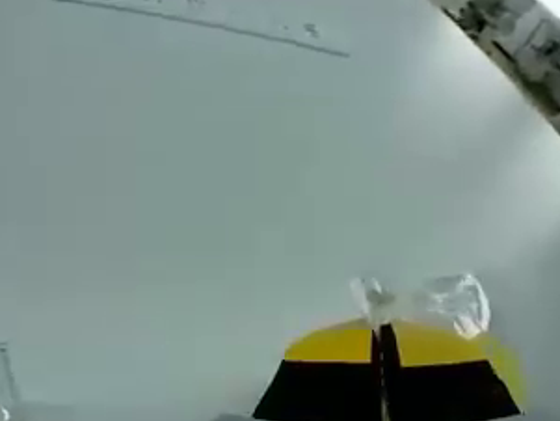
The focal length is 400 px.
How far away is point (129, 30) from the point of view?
0.258 meters

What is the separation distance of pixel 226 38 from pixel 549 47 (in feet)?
16.020

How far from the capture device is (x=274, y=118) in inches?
10.50

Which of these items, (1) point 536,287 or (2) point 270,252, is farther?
(1) point 536,287

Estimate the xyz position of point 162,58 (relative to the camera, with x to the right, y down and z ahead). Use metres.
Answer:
(-0.087, -0.101, 0.256)

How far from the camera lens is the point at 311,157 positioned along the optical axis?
0.841ft

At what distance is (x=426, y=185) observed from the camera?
0.957 ft

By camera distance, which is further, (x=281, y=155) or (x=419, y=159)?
(x=419, y=159)

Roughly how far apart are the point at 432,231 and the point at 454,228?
0.086 ft

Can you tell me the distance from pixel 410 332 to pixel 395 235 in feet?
0.494

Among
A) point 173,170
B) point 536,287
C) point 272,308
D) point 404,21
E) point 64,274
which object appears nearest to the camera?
point 64,274

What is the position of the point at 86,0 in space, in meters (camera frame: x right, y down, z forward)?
(-0.166, -0.150, 0.256)

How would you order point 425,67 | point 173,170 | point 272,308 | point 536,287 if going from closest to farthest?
point 272,308
point 173,170
point 536,287
point 425,67

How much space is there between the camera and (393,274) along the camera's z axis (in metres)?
0.220

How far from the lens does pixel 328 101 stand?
308 millimetres

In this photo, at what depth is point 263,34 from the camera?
1.096 ft

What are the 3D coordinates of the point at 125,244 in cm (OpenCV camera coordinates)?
(-7.0, 1.8, 16.9)

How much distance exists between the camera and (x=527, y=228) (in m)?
0.313

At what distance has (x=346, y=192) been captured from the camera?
250 millimetres

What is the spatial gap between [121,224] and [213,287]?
0.165ft

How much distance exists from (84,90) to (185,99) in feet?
0.219

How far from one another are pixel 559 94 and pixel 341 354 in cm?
490.9

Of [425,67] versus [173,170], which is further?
[425,67]
